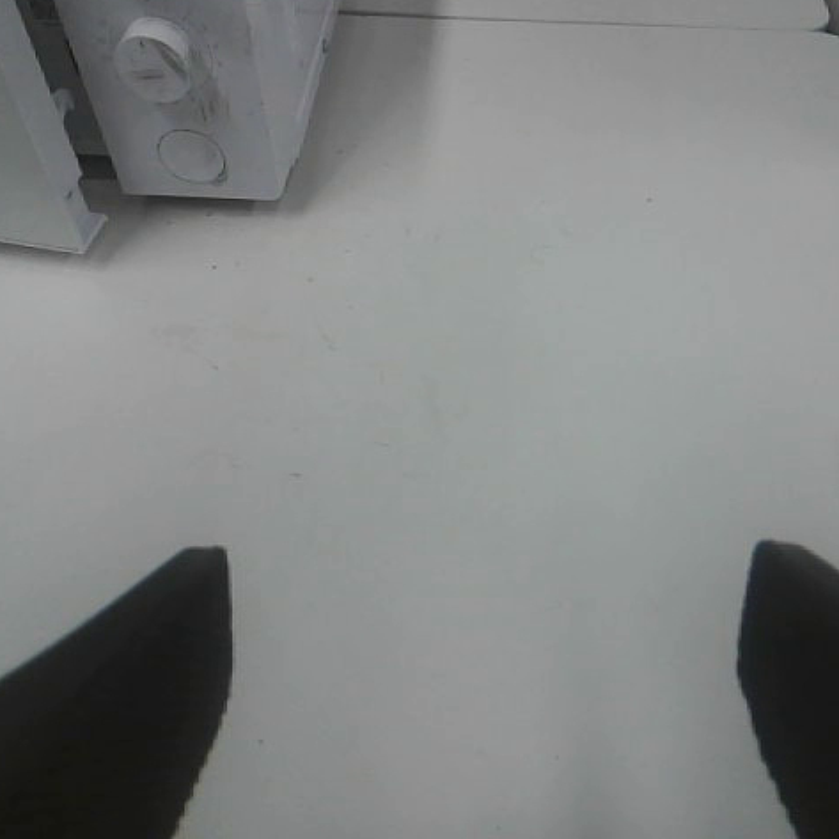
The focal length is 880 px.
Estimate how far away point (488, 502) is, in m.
0.412
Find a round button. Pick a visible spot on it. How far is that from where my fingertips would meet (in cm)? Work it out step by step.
Where the fingertips would meet: at (489, 608), depth ≈ 12.0 cm
Round button: at (190, 155), depth ≈ 49.5 cm
Forward = object depth - fingertip depth = 49.5 - 12.0 = 37.5 cm
Right of the fingertips ≈ -16.5 cm
Down from the fingertips ≈ -15.5 cm
Distance = √(forward² + right² + down²) = √(37.5² + (-16.5)² + (-15.5)²) = 43.8 cm
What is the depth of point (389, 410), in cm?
44.4
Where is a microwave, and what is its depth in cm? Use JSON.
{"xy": [181, 84], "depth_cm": 44.3}
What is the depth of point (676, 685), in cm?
36.0
